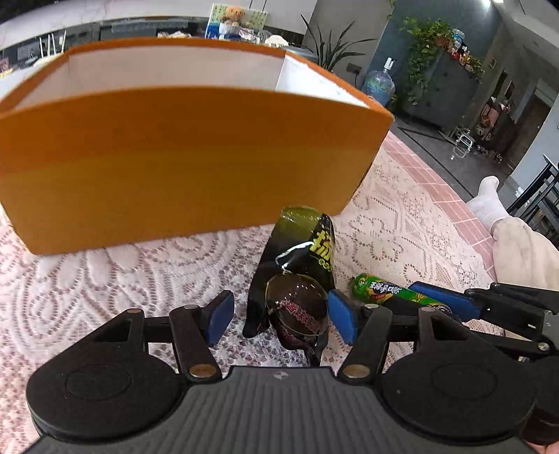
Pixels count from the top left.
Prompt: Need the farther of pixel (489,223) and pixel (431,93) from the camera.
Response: pixel (431,93)

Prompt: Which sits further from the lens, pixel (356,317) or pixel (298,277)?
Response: pixel (298,277)

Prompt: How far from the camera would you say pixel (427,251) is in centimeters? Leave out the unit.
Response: 26.8

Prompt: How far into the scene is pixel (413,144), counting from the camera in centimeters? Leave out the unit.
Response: 186.4

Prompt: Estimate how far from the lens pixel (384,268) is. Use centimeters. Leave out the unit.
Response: 22.9

